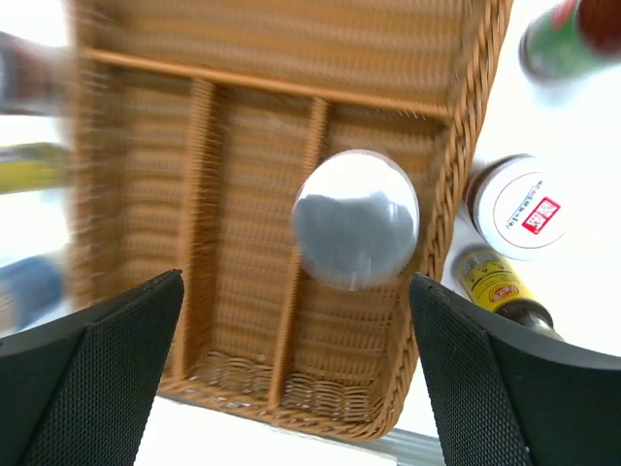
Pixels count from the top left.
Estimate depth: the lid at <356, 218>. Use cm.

17.0cm

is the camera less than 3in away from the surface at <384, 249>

No

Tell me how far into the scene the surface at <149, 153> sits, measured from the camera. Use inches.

13.3in

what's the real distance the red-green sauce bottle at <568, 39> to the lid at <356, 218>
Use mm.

168mm

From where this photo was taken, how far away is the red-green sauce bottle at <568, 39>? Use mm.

212mm

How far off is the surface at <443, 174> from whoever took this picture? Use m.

0.252m

